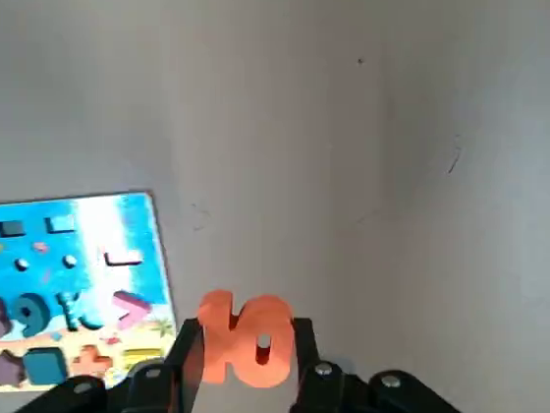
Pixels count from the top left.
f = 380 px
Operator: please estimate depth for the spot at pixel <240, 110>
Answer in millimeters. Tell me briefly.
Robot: The spot at pixel <240, 110> has a depth from the camera of 276 millimeters.
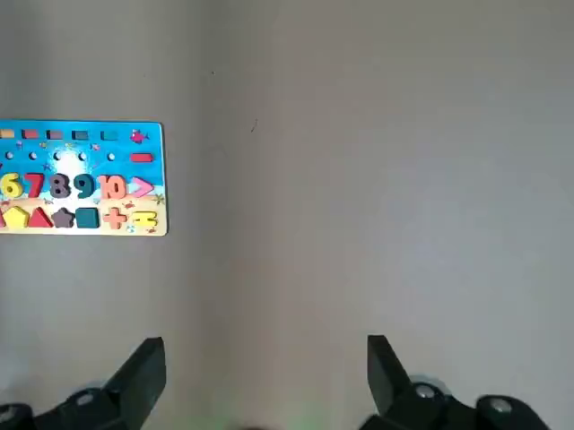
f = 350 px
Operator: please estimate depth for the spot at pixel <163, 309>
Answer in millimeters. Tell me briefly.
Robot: The spot at pixel <163, 309> has a depth from the camera of 588 millimeters.
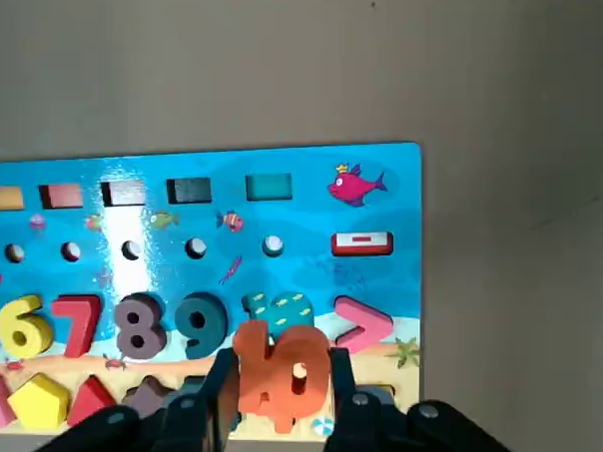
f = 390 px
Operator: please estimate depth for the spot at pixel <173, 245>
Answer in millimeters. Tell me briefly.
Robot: The spot at pixel <173, 245> has a depth from the camera of 220 millimeters.
